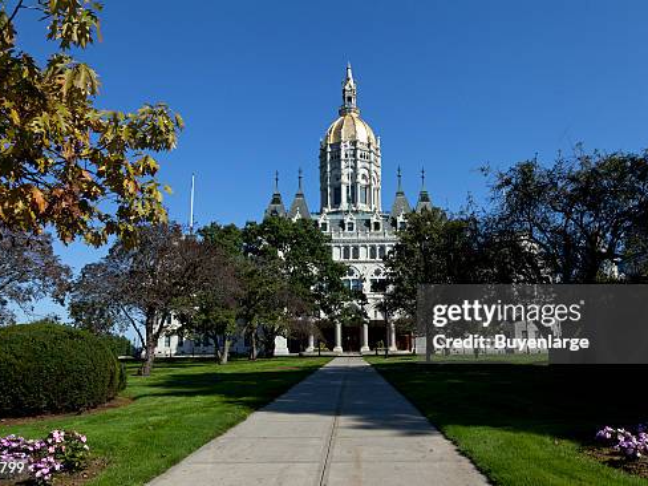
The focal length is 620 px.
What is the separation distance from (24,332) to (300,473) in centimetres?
978

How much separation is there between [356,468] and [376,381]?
55.9 feet

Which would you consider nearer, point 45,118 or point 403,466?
point 45,118

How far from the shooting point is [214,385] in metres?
24.7

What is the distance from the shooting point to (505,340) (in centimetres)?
6201

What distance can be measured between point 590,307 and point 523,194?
22.0 ft

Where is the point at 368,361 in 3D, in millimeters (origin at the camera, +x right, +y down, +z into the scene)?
(3607, 9609, 50316)

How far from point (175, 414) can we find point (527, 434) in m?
8.03

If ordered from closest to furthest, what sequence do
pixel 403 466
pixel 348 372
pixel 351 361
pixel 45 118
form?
pixel 45 118 < pixel 403 466 < pixel 348 372 < pixel 351 361

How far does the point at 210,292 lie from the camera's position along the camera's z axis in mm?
37707

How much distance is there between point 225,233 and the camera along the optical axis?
234 feet

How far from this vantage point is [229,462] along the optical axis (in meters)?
8.97

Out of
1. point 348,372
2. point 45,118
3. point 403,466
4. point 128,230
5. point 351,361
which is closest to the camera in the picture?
point 45,118

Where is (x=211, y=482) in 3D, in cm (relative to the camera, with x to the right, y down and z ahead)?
(-139, 297, 776)

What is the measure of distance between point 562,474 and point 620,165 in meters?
19.1

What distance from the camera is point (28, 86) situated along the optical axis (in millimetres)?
5372

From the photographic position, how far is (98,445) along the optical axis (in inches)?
416

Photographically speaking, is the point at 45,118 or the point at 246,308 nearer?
the point at 45,118

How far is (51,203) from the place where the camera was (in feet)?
21.2

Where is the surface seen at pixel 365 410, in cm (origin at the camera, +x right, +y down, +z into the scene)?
(100, 399, 1478)

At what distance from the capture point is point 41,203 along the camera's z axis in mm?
5595

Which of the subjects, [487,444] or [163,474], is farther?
[487,444]

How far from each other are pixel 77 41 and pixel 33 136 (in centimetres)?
89
